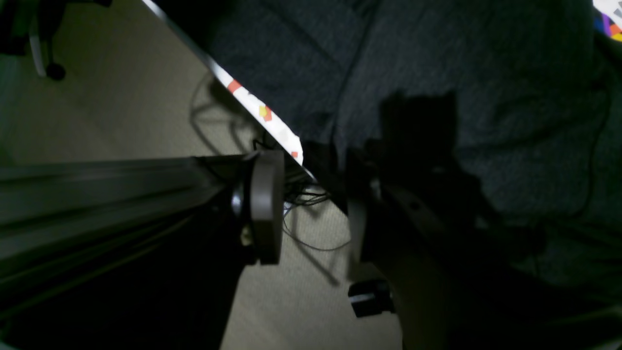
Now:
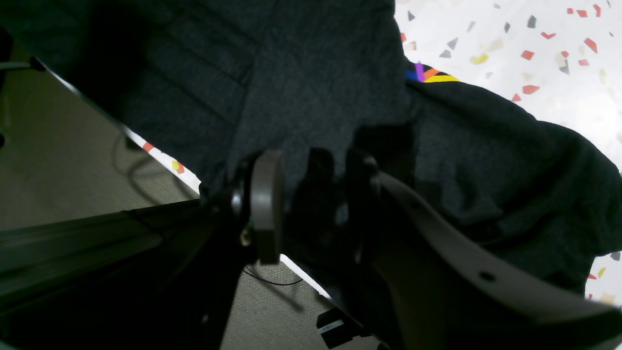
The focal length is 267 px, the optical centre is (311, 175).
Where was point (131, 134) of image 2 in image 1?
[217, 69]
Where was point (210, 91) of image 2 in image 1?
[317, 21]
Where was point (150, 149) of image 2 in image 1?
[236, 90]
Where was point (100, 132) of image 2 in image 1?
[161, 76]
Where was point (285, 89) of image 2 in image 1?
[420, 23]
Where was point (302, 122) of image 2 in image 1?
[435, 71]
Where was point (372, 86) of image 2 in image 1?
[548, 28]
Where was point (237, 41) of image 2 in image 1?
out of view
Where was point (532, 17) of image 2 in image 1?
out of view
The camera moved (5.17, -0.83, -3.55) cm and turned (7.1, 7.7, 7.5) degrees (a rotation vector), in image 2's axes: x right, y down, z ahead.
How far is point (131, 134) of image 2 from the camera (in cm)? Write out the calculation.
Same point in image 1: (217, 69)
Lens distortion: small
Without the rotation = (217, 69) rotated by (-7.1, -7.7, -7.5) degrees = (168, 116)
Disparity in x = 168 - 131 = 37 px
Pixels from centre = 168 - 311 = -143 px
Depth = (focal length * move right - pixels from centre * move ahead) / disparity = (267 * 5.17 - (-143) * (-3.55)) / 37 = (1380.39 - 507.65) / 37 = 872.74 / 37 = 23.6 cm
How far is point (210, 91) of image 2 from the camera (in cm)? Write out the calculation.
Same point in image 1: (317, 21)
Lens distortion: small
Without the rotation = (317, 21) rotated by (-7.1, -7.7, -7.5) degrees = (265, 64)
Disparity in x = 265 - 210 = 55 px
Pixels from centre = 265 - 311 = -46 px
Depth = (focal length * move right - pixels from centre * move ahead) / disparity = (267 * 5.17 - (-46) * (-3.55)) / 55 = (1380.39 - 163.3) / 55 = 1217.09 / 55 = 22.1 cm
